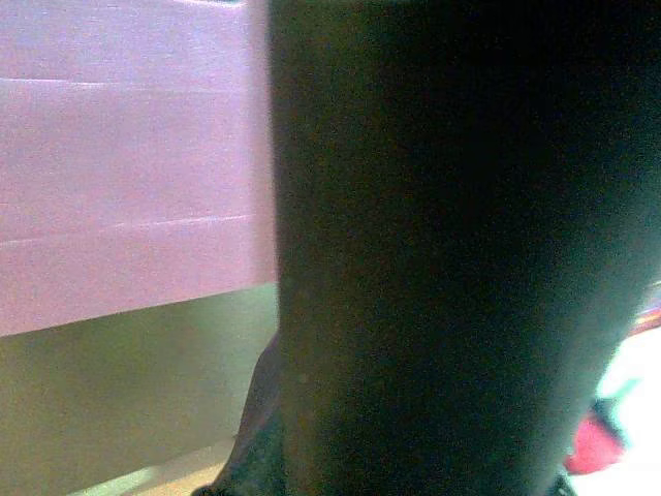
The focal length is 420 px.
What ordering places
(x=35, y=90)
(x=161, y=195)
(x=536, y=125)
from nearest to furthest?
(x=536, y=125) < (x=35, y=90) < (x=161, y=195)

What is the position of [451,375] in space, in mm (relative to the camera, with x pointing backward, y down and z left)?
(-60, 19, -17)

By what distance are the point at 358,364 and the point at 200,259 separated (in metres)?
0.484

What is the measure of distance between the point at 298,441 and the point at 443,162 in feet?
0.155

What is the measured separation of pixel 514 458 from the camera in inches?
2.53

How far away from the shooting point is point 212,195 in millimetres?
476

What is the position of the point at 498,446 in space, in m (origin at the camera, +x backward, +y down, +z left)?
(-0.063, 0.031, -0.025)

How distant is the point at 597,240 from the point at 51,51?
17.04 inches

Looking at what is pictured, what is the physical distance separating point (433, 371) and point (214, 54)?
0.415 m

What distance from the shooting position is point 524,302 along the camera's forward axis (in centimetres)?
5.6

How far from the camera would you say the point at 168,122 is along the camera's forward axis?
1.365 ft

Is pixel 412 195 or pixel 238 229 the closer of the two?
pixel 412 195

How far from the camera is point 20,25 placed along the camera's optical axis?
1.103 ft

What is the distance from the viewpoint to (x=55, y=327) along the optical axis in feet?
1.607

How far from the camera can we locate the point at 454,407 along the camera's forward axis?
0.202 feet

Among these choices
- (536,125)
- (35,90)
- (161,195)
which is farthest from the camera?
(161,195)

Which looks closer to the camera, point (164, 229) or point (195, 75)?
point (195, 75)

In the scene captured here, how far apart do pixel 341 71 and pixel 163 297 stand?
52.8cm

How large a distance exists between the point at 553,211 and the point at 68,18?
0.421 meters

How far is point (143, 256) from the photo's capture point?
19.03 inches

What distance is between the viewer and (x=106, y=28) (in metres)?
0.357

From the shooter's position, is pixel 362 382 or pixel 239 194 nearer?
pixel 362 382

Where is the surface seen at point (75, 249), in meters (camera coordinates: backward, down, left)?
(-0.449, 0.006, 0.274)
